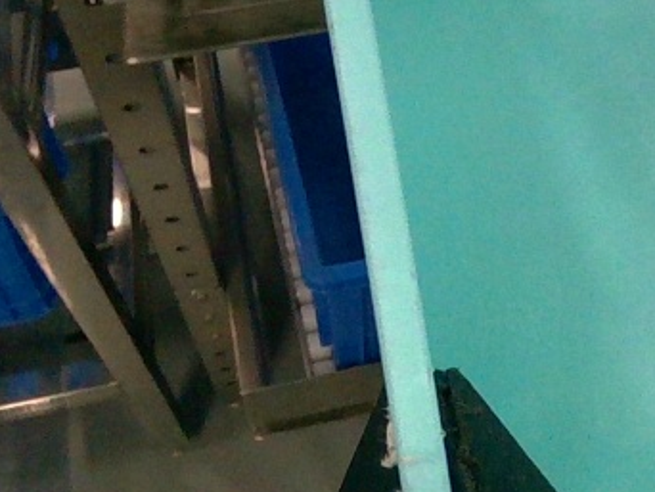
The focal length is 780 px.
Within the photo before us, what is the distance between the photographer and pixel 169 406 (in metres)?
0.877

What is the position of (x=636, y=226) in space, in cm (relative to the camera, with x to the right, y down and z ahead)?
(7.2, -0.4, 17.7)

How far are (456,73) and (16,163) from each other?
1.766ft

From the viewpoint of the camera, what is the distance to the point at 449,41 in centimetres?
18.2

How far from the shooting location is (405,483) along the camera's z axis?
0.073m

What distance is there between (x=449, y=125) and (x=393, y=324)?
10.6cm

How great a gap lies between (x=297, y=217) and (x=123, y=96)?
1.445 feet

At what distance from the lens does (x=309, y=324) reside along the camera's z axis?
105.6 cm

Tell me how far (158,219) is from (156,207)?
0.064ft

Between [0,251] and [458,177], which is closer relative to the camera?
[458,177]

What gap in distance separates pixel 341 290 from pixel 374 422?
730 mm

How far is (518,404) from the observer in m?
0.168

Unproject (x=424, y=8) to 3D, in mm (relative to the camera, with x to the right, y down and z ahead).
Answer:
(23, -57, 183)

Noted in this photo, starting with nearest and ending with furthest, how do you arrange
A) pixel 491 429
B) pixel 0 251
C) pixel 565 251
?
pixel 491 429, pixel 565 251, pixel 0 251

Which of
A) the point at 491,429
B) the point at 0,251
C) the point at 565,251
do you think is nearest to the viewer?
the point at 491,429

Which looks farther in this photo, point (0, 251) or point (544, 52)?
point (0, 251)

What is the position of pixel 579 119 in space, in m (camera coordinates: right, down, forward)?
(0.059, -0.030, 0.180)

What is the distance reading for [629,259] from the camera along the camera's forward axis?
0.175 m

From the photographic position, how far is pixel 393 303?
8.2 cm

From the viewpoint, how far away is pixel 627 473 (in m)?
0.167

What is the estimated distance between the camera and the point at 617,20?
18.4 cm

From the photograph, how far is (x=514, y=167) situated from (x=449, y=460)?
0.111 meters

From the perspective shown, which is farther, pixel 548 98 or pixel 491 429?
pixel 548 98
